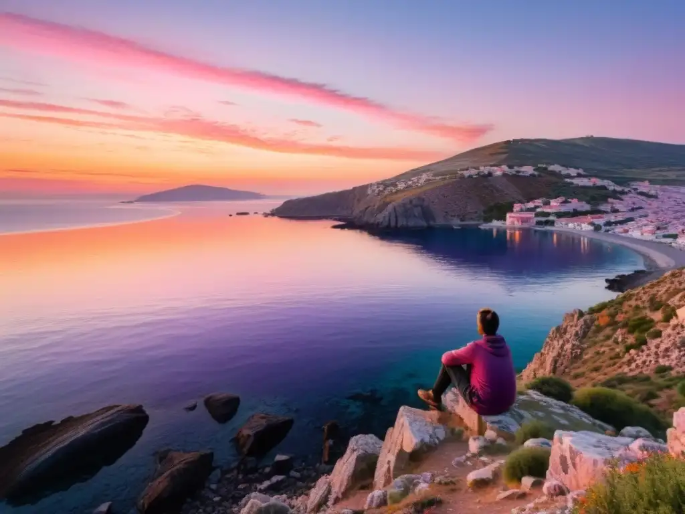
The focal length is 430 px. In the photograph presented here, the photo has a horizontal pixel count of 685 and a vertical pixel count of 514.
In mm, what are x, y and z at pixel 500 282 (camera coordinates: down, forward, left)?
(4417, 75188, -27740)

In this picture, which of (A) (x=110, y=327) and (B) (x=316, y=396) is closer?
(B) (x=316, y=396)

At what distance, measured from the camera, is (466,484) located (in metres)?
8.70

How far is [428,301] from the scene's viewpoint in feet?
198

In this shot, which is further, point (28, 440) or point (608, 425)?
point (28, 440)

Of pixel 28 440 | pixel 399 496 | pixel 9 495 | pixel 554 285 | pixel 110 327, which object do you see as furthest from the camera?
pixel 554 285

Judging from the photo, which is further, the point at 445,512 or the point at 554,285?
the point at 554,285

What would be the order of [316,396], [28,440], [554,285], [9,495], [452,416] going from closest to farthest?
[452,416]
[9,495]
[28,440]
[316,396]
[554,285]

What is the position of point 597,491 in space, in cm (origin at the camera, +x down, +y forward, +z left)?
(301, 548, -326)

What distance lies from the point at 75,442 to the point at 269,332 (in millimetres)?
23765

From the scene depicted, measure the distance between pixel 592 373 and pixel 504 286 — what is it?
48.9 meters

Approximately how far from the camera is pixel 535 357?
108ft

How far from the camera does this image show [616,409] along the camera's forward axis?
13.7 metres

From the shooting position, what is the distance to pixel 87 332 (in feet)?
146

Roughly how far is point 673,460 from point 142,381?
33.9 meters

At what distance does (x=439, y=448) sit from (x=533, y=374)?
70.8ft

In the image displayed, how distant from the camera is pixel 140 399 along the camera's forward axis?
2911cm

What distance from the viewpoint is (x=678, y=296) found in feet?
90.1

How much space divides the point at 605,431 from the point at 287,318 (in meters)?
40.8

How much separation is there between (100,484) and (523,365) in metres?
31.4

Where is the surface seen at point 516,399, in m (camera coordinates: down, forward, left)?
(4.15, 12.41, -5.04)

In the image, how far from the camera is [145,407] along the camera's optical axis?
2789 cm

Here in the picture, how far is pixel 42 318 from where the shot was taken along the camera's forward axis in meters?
48.3
